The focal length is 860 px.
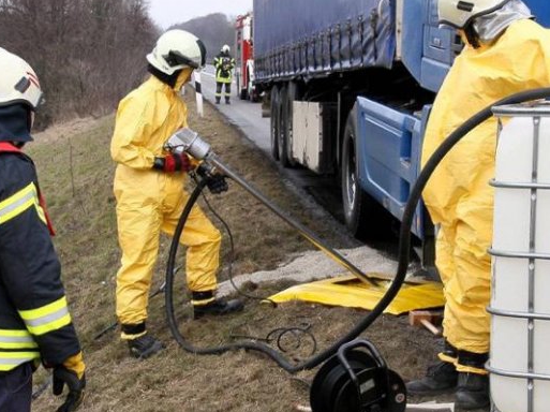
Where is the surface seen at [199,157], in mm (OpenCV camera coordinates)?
(-471, -306, 5412)

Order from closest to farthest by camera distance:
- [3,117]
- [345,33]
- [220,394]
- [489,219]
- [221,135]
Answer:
[3,117] → [489,219] → [220,394] → [345,33] → [221,135]

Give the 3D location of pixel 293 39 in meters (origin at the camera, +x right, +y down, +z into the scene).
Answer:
(0.23, -2.14, 11.06)

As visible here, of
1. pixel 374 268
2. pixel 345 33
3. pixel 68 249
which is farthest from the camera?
pixel 68 249

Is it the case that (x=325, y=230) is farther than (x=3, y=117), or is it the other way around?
(x=325, y=230)

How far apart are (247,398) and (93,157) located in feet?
39.9

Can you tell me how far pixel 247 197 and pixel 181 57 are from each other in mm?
4424

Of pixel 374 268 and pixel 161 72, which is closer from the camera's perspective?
pixel 161 72

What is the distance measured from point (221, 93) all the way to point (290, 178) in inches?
607

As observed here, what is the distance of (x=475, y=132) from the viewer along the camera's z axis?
3.77 meters

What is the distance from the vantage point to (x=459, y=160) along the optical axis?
12.4 ft

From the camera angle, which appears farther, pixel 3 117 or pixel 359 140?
pixel 359 140

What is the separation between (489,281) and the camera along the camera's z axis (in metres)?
3.73

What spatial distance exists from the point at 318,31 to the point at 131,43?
25.2 metres

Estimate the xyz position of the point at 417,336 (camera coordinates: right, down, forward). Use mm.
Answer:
(786, 718, 4779)

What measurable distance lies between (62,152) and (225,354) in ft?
48.1

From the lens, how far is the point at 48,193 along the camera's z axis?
14570 millimetres

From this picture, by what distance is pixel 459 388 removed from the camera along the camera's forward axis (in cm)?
386

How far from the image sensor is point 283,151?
40.6 feet

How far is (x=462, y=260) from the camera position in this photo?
379 centimetres

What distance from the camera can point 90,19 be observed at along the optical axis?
3259cm

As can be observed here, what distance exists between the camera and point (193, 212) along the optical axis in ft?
19.0

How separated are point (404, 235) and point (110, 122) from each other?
17.5m
